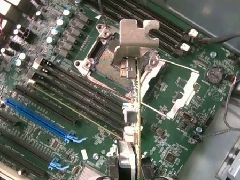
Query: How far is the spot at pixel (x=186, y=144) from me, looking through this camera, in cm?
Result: 27.7 centimeters.
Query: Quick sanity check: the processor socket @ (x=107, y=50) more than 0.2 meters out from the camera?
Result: Yes.
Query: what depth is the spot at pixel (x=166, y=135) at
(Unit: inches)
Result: 10.9 inches.
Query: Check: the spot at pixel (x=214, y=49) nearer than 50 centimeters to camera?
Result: Yes.
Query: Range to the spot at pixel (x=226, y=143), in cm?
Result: 29.1 centimeters.
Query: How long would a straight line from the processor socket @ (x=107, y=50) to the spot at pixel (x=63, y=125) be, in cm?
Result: 11.3 centimeters.
